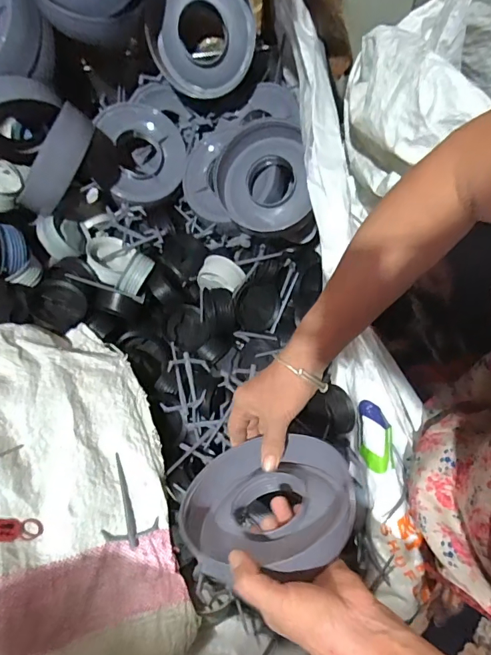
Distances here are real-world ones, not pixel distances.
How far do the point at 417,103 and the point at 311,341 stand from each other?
33.7 cm

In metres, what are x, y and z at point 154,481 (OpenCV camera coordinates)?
(-0.109, 0.190, 0.492)

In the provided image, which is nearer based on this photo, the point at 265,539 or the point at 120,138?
the point at 265,539

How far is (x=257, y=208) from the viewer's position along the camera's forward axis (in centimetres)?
65.1

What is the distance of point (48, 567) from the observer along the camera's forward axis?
1.410ft

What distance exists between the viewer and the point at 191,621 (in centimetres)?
41.7

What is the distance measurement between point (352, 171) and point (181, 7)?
12.73 inches

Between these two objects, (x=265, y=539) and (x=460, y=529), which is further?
(x=460, y=529)

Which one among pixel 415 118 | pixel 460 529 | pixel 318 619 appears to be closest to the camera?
pixel 318 619

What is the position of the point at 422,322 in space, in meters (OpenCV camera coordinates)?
(0.200, -0.002, 0.461)

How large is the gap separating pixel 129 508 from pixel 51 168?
468mm

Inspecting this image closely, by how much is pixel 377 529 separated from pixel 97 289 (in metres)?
0.505

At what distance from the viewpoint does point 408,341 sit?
52.2 centimetres

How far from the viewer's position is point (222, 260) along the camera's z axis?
653 mm

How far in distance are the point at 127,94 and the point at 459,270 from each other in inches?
25.11

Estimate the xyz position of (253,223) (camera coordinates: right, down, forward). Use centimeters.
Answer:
(1.6, -14.6, 66.4)

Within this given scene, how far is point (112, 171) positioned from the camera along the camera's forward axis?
733 millimetres

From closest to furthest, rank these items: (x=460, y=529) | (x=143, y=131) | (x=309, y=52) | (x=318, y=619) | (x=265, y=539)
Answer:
(x=318, y=619), (x=265, y=539), (x=460, y=529), (x=309, y=52), (x=143, y=131)

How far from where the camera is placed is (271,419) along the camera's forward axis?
1.280ft

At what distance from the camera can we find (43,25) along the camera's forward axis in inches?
27.41

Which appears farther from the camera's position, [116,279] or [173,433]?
[116,279]

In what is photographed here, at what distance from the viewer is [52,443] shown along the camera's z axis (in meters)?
0.487

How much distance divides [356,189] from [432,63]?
21.0 cm
